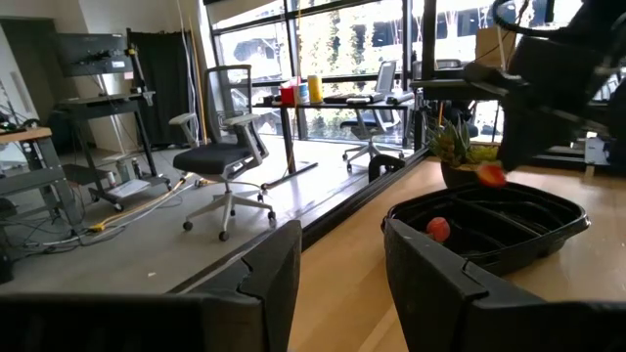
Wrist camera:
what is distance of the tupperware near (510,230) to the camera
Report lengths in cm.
39.3 cm or so.
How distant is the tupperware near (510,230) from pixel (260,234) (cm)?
About 194.3 cm, straight-line.
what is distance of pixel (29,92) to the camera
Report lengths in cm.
That's 350.2 cm.
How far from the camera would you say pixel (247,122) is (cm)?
Roughly 201.7 cm from the viewpoint.
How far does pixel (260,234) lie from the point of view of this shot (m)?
The camera is 2.204 m from pixel (260,234).
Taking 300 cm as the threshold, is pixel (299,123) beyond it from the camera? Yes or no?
Yes
